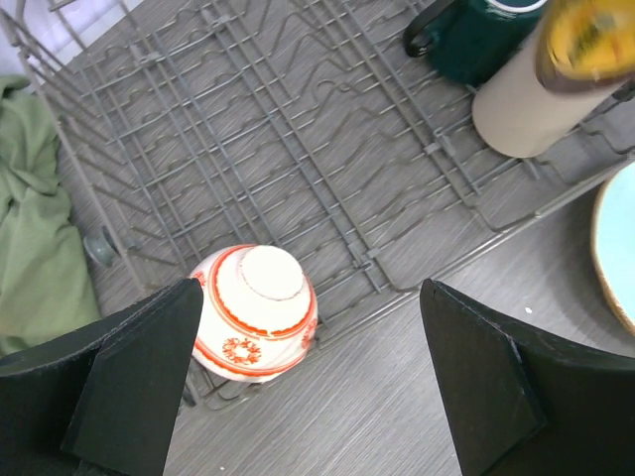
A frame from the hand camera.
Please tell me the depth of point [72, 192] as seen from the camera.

384 mm.

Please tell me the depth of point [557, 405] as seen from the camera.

66 mm.

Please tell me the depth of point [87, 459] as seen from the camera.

76 mm.

